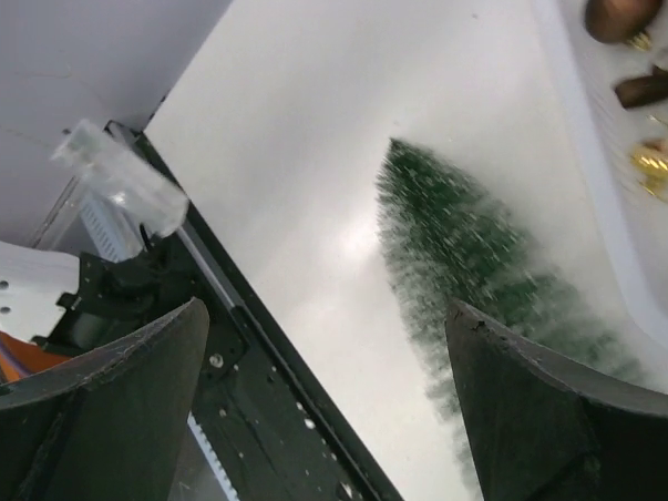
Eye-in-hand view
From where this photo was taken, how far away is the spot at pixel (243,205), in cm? 47.7 centimeters
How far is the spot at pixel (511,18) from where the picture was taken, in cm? 35.7 centimeters
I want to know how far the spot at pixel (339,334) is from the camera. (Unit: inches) 15.7 inches
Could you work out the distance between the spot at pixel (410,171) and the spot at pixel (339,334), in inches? 6.4 inches
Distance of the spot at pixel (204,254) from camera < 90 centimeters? Yes
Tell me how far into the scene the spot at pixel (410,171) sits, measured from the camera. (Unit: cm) 32.8 centimeters
